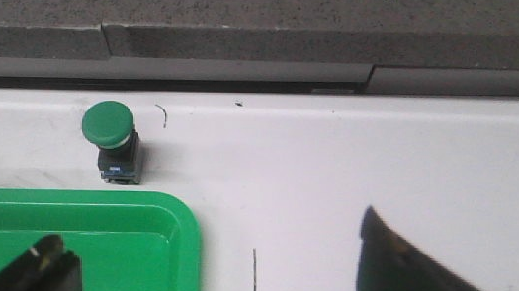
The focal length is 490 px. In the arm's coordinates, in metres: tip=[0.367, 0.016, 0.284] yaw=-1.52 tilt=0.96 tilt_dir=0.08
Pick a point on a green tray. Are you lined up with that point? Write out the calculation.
Green tray: pixel (134, 239)
Going straight down, the gripper lands: below the picture
Gap right in the picture ≈ -0.075 m
Gap up in the picture ≈ 0.110 m
Picture right, in the arm's axes = (cos(yaw), sin(yaw)) = (cos(-1.52), sin(-1.52)) = (0.051, -0.999)
Picture up, in the arm's axes = (-sin(yaw), cos(yaw)) = (0.999, 0.051)
Move = gap right × picture right + gap up × picture up = -0.075 × (0.051, -0.999) + 0.110 × (0.999, 0.051) = (0.106, 0.081) m
Goal = tip + move = (0.367, 0.016) + (0.106, 0.081) = (0.473, 0.097) m
Length of the move = √(0.106² + 0.081²) = 0.133 m
Lined up (within 0.02 m)? 0.133 ≥ 0.02, so no
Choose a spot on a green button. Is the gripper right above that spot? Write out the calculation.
Green button: pixel (108, 120)
Going straight down, the gripper lands: below the picture
Gap right in the picture ≈ -0.084 m
Gap up in the picture ≈ 0.169 m
Picture right, in the arm's axes = (cos(yaw), sin(yaw)) = (cos(-1.52), sin(-1.52)) = (0.051, -0.999)
Picture up, in the arm's axes = (-sin(yaw), cos(yaw)) = (0.999, 0.051)
Move = gap right × picture right + gap up × picture up = -0.084 × (0.051, -0.999) + 0.169 × (0.999, 0.051) = (0.165, 0.093) m
Goal = tip + move = (0.367, 0.016) + (0.165, 0.093) = (0.532, 0.109) m
Length of the move = √(0.165² + 0.093²) = 0.189 m
Lined up (within 0.02 m)? 0.189 ≥ 0.02, so no
